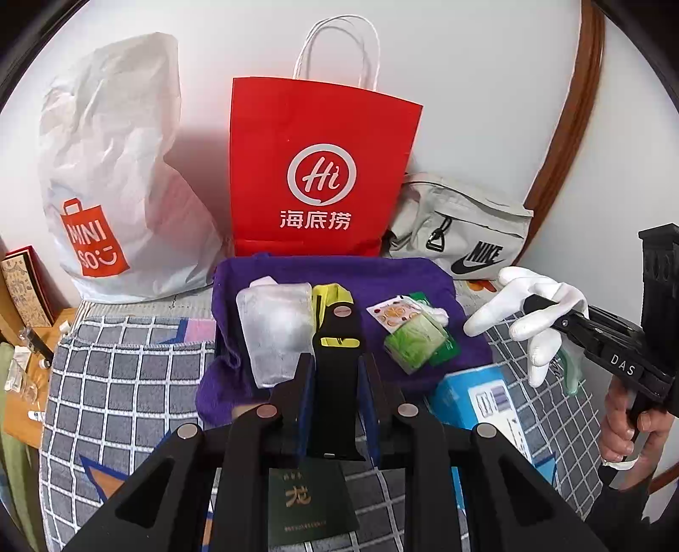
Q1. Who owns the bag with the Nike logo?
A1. The photo can't tell us who owns that bag.

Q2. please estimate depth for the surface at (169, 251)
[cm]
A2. 25.1

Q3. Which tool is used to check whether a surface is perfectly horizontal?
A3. A spirit level

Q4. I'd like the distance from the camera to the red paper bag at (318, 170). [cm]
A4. 29.0

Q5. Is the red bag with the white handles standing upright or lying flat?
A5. Standing upright

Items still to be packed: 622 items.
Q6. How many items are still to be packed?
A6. 622 items

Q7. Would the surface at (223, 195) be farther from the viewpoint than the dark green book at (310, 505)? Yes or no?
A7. yes

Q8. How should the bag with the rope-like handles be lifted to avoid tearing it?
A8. Gently, by both handles together

